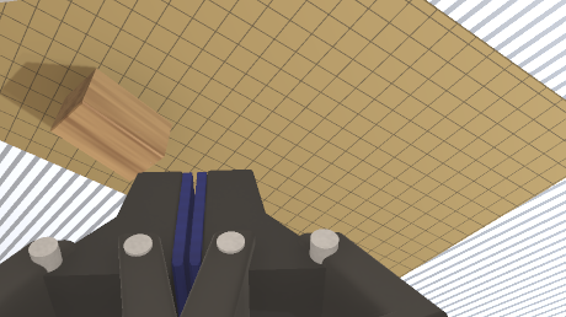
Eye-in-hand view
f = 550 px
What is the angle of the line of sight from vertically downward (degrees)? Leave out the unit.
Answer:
46
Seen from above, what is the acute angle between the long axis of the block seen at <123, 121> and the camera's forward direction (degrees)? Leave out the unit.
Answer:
43
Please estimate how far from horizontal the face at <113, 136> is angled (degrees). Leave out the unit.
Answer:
0
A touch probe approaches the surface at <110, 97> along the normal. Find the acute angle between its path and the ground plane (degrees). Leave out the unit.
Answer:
0
